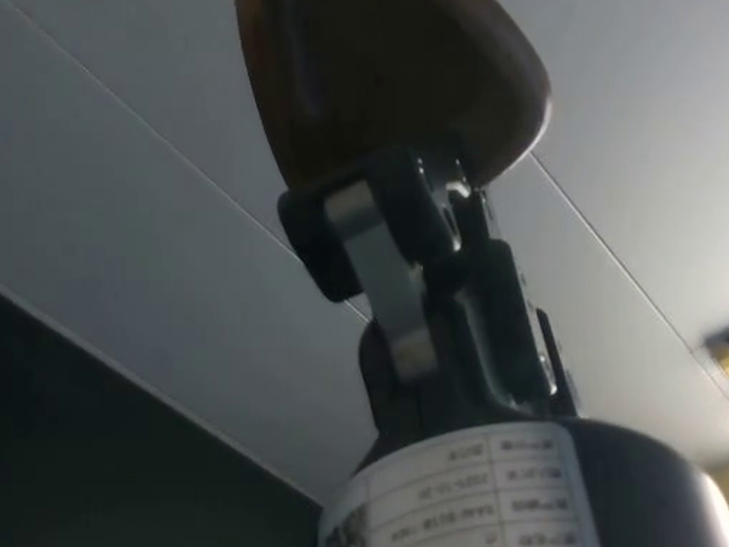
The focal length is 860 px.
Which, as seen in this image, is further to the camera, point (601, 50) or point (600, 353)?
point (600, 353)

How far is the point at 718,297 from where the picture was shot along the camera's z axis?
0.85 meters

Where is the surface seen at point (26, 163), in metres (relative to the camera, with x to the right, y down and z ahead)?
(-0.270, -0.088, 0.689)

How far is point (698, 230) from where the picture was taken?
2.578ft

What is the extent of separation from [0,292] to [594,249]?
0.54m

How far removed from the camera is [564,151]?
70.4 cm

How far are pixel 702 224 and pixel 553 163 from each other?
168mm

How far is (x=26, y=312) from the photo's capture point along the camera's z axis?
819mm

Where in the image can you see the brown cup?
[375, 53]

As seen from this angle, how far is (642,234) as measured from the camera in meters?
0.78

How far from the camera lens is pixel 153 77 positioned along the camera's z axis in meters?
0.65

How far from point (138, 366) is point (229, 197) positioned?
0.24 m

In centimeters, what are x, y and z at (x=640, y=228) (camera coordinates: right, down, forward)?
(24.1, -3.9, 77.4)

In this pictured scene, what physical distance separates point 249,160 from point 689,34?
0.34m

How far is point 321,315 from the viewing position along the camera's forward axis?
2.837 ft

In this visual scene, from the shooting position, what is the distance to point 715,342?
2.941 ft
